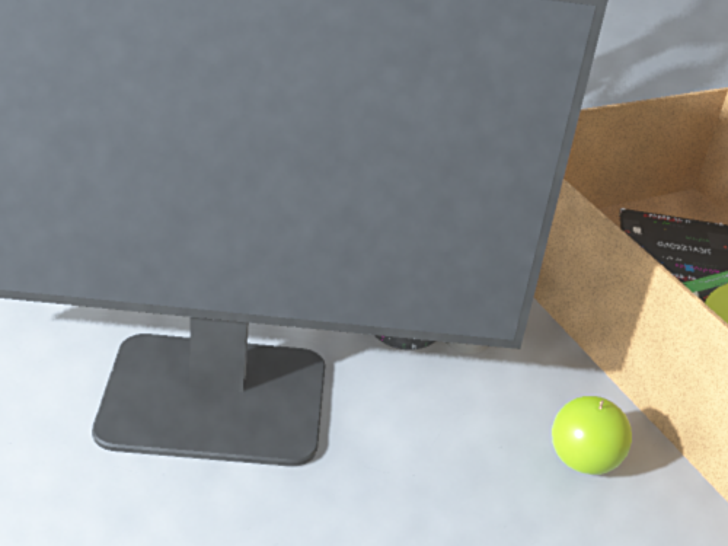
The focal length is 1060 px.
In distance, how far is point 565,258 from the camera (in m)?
1.230

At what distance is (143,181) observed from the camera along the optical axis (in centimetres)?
94.5

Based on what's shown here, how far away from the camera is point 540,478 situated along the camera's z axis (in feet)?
3.484

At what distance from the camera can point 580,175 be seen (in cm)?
143.0

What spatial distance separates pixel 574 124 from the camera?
89.8cm

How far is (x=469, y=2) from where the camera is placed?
0.836m

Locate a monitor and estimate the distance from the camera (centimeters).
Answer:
(210, 147), 92.3 centimeters

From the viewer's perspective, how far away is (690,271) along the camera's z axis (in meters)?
1.367
